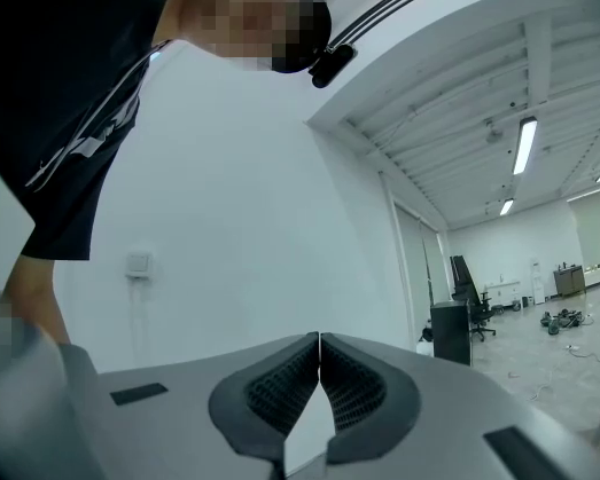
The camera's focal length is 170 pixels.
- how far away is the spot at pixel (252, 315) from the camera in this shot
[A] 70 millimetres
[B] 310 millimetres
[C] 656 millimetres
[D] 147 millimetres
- [C] 656 millimetres
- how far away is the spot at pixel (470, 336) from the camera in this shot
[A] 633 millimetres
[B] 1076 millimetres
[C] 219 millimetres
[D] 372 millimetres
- [B] 1076 millimetres
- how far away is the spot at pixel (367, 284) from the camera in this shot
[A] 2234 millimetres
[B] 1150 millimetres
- [B] 1150 millimetres
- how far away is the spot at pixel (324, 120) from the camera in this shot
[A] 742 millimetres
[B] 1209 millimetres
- [B] 1209 millimetres
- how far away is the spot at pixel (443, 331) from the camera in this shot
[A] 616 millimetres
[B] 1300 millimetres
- [B] 1300 millimetres
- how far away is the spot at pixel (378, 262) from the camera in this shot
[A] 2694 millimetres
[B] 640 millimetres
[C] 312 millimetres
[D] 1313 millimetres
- [D] 1313 millimetres
